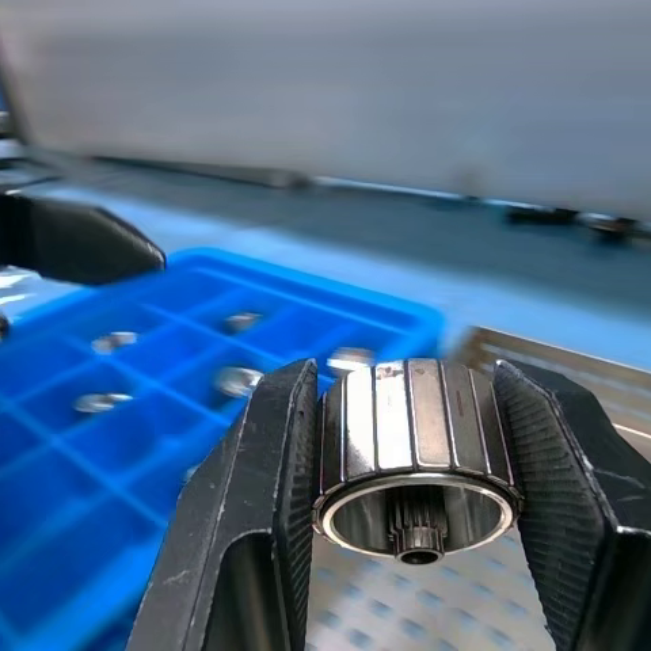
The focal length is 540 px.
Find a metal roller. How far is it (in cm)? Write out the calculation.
Pixel: (418, 487)
Endpoints: (414, 563), (424, 360)
Span in the image = √((424 - 414)² + (563 - 360)²) = 203 px
Real span ≈ 3.3 cm
Distance from the camera = focal length · real span / span in the image = 540 · 3.3 / 203 = 8.8 cm
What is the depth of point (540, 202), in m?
0.605
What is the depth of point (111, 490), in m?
0.231
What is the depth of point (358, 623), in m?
0.204
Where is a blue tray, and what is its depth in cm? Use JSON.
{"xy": [2, 552], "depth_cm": 20.8}
